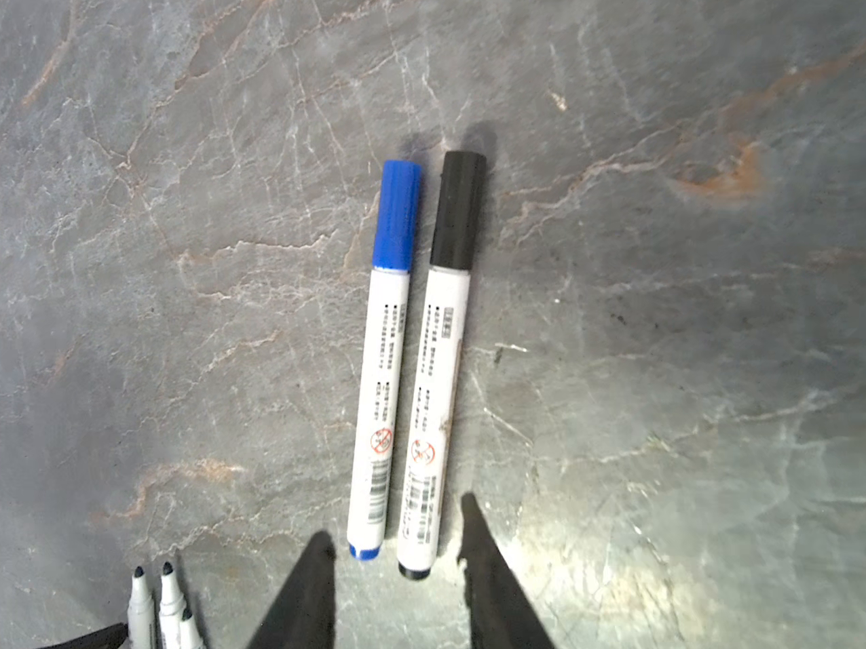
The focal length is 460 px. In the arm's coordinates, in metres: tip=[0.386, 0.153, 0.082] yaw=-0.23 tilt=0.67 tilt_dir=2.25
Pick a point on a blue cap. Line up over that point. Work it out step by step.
Blue cap: at (399, 199)
Going straight down, the gripper lands at: (502, 445)
Gap right in the picture ~ -0.033 m
Gap up in the picture ~ 0.076 m
Picture right, in the arm's axes = (cos(yaw), sin(yaw)) = (cos(-0.23), sin(-0.23)) = (0.974, -0.228)
Picture up, in the arm's axes = (-sin(yaw), cos(yaw)) = (0.228, 0.974)
Move = gap right * picture right + gap up * picture up = -0.033 * (0.974, -0.228) + 0.076 * (0.228, 0.974) = (-0.015, 0.082) m
Goal = tip + move = (0.386, 0.153) + (-0.015, 0.082) = (0.371, 0.235) m
Length of the move = sqrt((-0.015)**2 + 0.082**2) = 0.083 m
Lined up before moving (within 0.02 m)? 0.083 >= 0.02, so no
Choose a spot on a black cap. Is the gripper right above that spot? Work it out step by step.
Black cap: at (462, 165)
Going straight down, the gripper lands at: (502, 445)
Gap right in the picture ~ -0.011 m
Gap up in the picture ~ 0.085 m
Picture right, in the arm's axes = (cos(yaw), sin(yaw)) = (cos(-0.23), sin(-0.23)) = (0.974, -0.228)
Picture up, in the arm's axes = (-sin(yaw), cos(yaw)) = (0.228, 0.974)
Move = gap right * picture right + gap up * picture up = -0.011 * (0.974, -0.228) + 0.085 * (0.228, 0.974) = (0.009, 0.085) m
Goal = tip + move = (0.386, 0.153) + (0.009, 0.085) = (0.395, 0.238) m
Length of the move = sqrt(0.009**2 + 0.085**2) = 0.085 m
Lined up (within 0.02 m)? 0.085 >= 0.02, so no
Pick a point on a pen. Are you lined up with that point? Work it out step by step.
Pen: at (141, 614)
Going straight down, the gripper lands at: (502, 445)
Gap right in the picture ~ -0.219 m
Gap up in the picture ~ -0.141 m
Picture right, in the arm's axes = (cos(yaw), sin(yaw)) = (cos(-0.23), sin(-0.23)) = (0.974, -0.228)
Picture up, in the arm's axes = (-sin(yaw), cos(yaw)) = (0.228, 0.974)
Move = gap right * picture right + gap up * picture up = -0.219 * (0.974, -0.228) + (-0.141) * (0.228, 0.974) = (-0.245, -0.087) m
Goal = tip + move = (0.386, 0.153) + (-0.245, -0.087) = (0.141, 0.066) m
Length of the move = sqrt((-0.245)**2 + (-0.087)**2) = 0.260 m
Lined up (within 0.02 m)? 0.260 >= 0.02, so no
